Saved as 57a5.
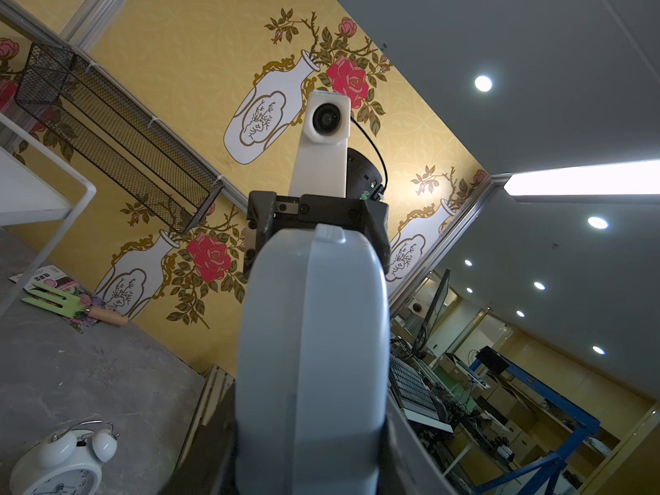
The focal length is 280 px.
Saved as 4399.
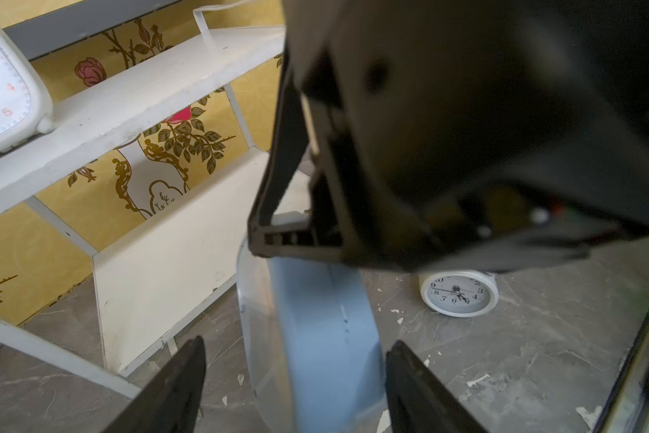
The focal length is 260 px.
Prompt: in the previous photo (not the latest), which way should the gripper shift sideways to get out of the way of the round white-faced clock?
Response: Right.

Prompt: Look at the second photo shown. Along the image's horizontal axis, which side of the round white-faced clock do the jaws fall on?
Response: Left.

